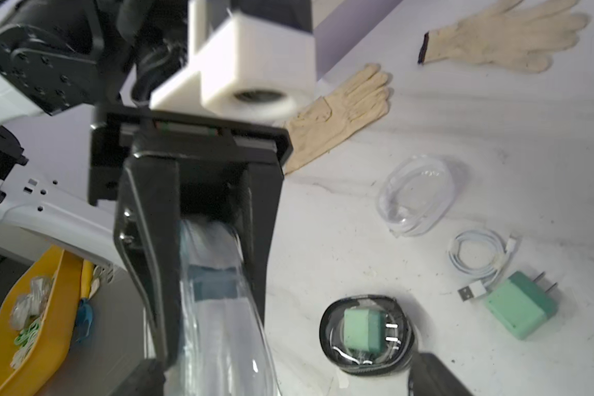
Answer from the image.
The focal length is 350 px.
Q1. With x increasing to the right across the image, is the x-coordinate of the teal plug at (364,329) greater than that of the mint plug at (519,311)?
A1. No.

Q2. From the viewpoint of someone looking back toward the camera, is the mint plug at (519,311) right of the teal plug at (364,329)?
A2. No.

